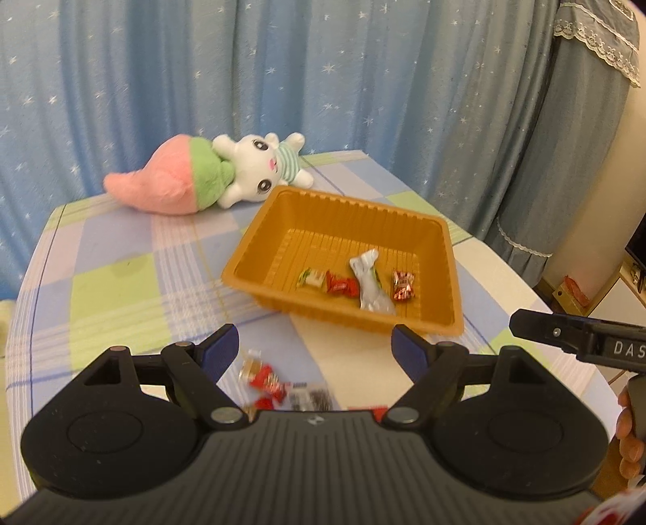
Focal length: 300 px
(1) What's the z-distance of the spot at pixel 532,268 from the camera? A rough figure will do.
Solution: 1242 mm
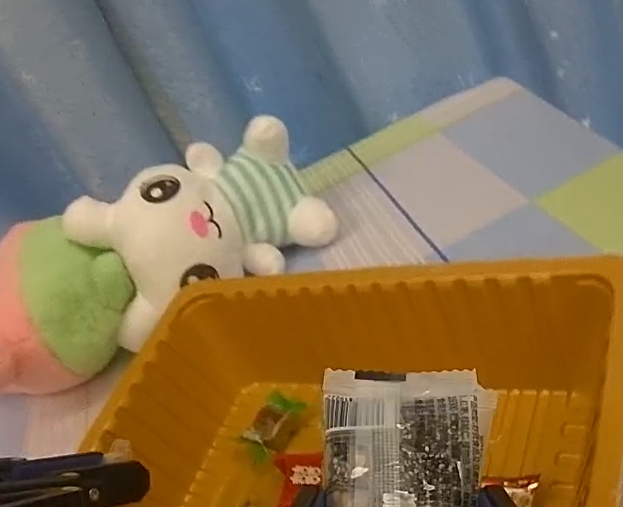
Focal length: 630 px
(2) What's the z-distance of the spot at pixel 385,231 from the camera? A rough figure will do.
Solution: 486 mm
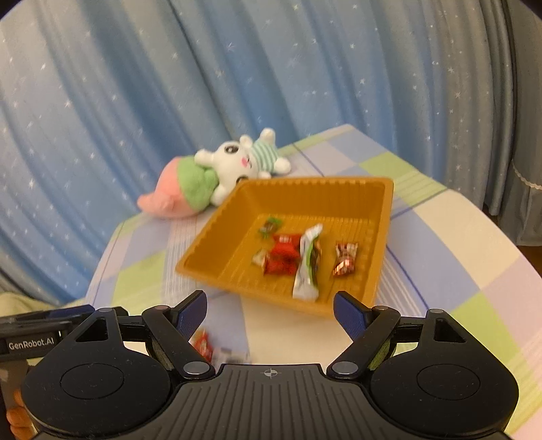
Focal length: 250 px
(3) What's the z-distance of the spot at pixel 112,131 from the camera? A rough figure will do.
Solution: 610 mm
